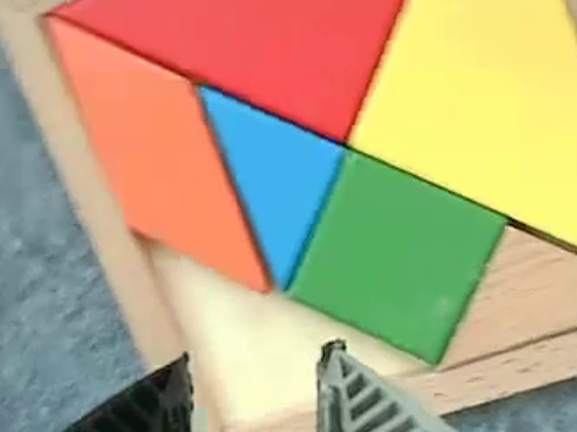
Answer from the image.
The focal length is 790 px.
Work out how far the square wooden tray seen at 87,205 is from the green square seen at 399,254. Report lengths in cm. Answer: Around 6.9 centimetres.
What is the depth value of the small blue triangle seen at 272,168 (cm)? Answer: Maybe 17.0 centimetres.
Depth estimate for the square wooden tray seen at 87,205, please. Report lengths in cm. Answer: Close to 17.6 centimetres.
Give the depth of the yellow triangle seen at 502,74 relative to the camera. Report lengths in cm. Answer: 16.3 centimetres from the camera.
